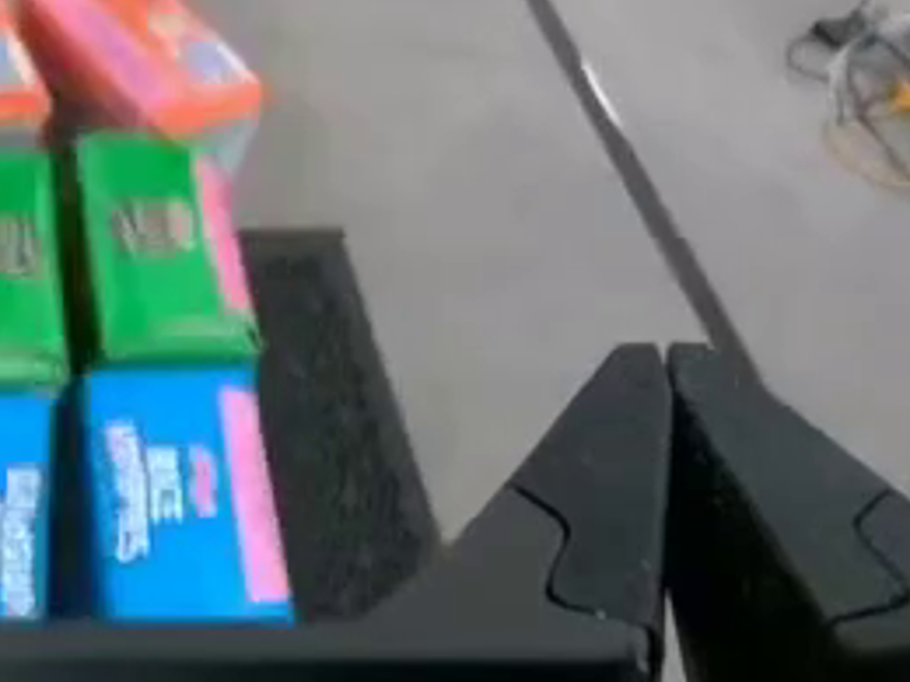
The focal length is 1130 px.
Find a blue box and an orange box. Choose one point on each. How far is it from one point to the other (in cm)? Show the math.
Blue box: at (183, 533), depth ~ 25.2 cm
Orange box: at (145, 71), depth ~ 34.6 cm
Difference in the image plane ~ 12.2 cm
Depth difference = 34.6 - 25.2 = 9.4 cm
Total distance = sqrt(difference in the image plane**2 + depth difference**2) = sqrt(12.2**2 + 9.4**2) = 15.4 cm
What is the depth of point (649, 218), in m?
2.324
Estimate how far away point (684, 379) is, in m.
0.095
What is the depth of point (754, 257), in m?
2.392
